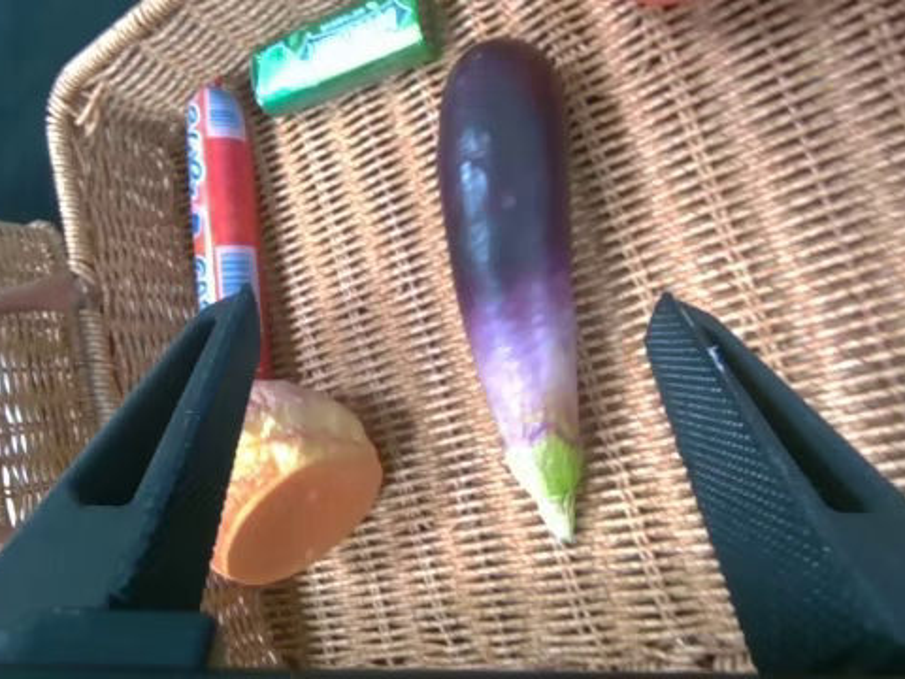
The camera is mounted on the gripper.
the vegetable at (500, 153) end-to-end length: 0.150 m
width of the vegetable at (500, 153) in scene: 0.040 m
